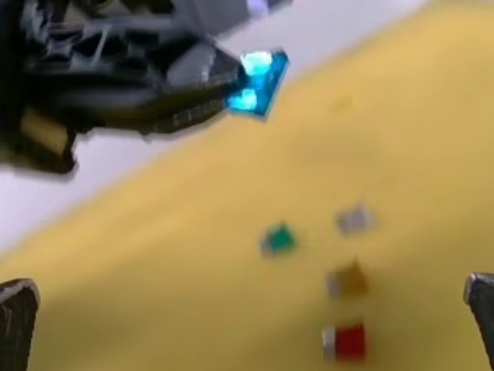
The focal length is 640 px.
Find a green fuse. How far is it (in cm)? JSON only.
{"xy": [278, 241], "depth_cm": 34.4}
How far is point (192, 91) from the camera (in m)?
0.17
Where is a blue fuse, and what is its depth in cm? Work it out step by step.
Position in the image: (264, 67)
Opposite edges: (247, 113), (267, 53)
Apparent size = √((267 - 247)² + (113 - 53)²) = 63 px
Physical size ≈ 1.6 cm
Depth = focal length × physical size / apparent size = 640 × 1.6 / 63 = 16.3 cm
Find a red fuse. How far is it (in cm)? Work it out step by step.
Position in the image: (343, 342)
Opposite edges: (323, 345), (367, 341)
Apparent size = √((367 - 323)² + (345 - 341)²) = 44 px
Physical size ≈ 1.8 cm
Depth = focal length × physical size / apparent size = 640 × 1.8 / 44 = 26.2 cm
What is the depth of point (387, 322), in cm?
27.7
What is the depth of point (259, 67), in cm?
16.2
